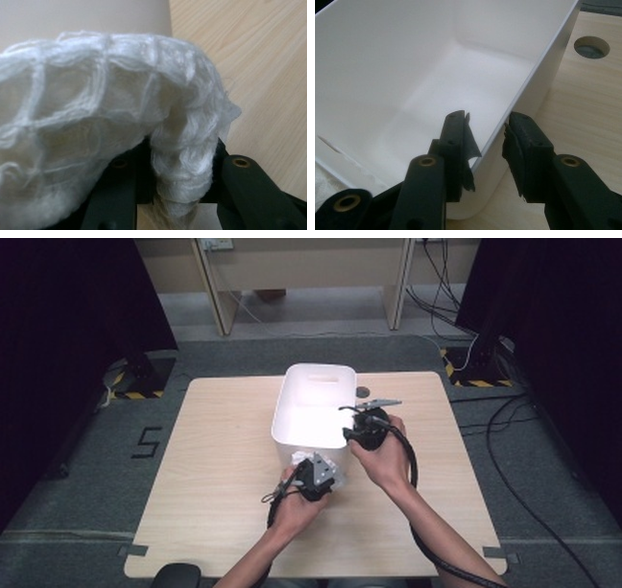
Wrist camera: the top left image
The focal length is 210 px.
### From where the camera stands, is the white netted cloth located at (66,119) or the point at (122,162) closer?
the white netted cloth located at (66,119)

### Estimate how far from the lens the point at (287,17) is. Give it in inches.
8.9 inches

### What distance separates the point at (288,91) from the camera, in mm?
177 millimeters

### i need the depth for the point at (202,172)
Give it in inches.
2.7 inches

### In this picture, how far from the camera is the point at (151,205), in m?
0.082 meters

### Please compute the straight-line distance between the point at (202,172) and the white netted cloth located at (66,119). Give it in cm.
4.5 centimeters

